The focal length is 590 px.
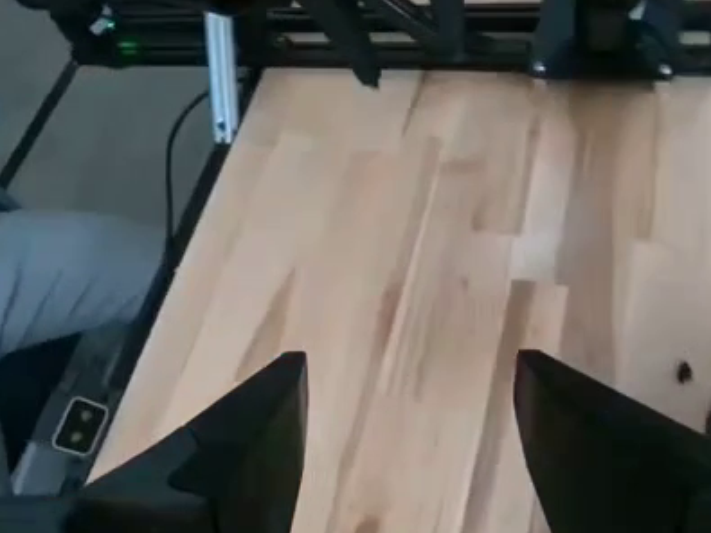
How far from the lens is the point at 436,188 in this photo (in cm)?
53.6

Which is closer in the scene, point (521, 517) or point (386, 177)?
point (521, 517)

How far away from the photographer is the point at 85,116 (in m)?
2.037

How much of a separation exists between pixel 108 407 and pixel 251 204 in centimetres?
23.1

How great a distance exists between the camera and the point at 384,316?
493mm

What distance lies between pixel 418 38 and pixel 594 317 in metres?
0.318

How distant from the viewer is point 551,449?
3.49 inches

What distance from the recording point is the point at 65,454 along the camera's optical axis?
0.486 m

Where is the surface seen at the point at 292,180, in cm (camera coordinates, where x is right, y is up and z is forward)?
(-6.3, 8.6, 58.7)

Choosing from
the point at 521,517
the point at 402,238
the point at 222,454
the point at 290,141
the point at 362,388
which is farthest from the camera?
the point at 290,141

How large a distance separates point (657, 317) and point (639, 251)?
0.057 meters

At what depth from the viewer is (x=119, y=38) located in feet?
2.442

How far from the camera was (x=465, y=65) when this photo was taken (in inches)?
23.07

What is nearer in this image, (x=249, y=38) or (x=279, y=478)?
(x=279, y=478)

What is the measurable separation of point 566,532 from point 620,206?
1.464 ft

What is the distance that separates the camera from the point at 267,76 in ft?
2.184

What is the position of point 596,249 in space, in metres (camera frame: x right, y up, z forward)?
(0.196, 0.014, 0.468)

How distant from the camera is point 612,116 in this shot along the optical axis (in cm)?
51.9

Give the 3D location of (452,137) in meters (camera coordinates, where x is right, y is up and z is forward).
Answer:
(0.093, 0.123, 0.558)

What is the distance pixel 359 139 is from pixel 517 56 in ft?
0.566

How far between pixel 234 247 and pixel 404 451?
10.09 inches

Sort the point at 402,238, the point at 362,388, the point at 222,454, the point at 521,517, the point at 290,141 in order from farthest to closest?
the point at 290,141, the point at 402,238, the point at 362,388, the point at 521,517, the point at 222,454

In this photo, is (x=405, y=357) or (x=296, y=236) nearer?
(x=405, y=357)
